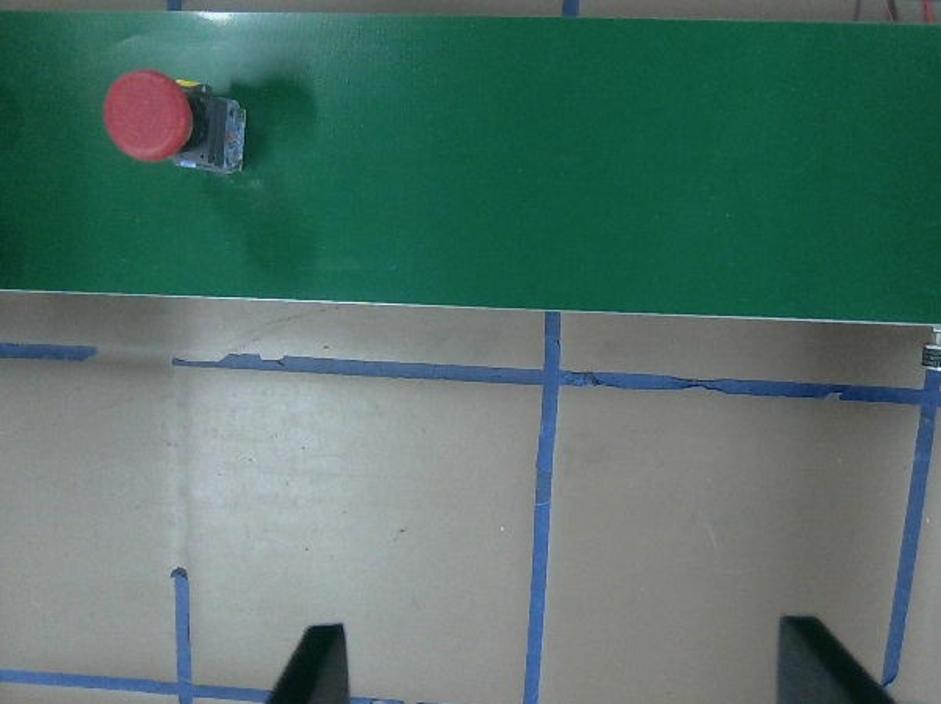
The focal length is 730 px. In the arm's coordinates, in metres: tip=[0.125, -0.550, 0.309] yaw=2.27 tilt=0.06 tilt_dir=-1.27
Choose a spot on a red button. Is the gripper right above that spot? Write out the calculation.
Red button: pixel (149, 114)
Going straight down, the gripper lands at: (553, 423)
Gap right in the image ≈ -0.180 m
Gap up in the image ≈ 0.165 m
Image right, in the arm's axes = (cos(yaw), sin(yaw)) = (cos(2.27), sin(2.27)) = (-0.644, 0.765)
Image up, in the arm's axes = (-sin(yaw), cos(yaw)) = (-0.765, -0.644)
Move = gap right × image right + gap up × image up = -0.180 × (-0.644, 0.765) + 0.165 × (-0.765, -0.644) = (-0.010, -0.244) m
New position = tip + move = (0.125, -0.550) + (-0.010, -0.244) = (0.115, -0.794) m
Distance to move = √((-0.010)² + (-0.244)²) = 0.244 m
Lined up (within 0.02 m)? 0.244 ≥ 0.02, so no
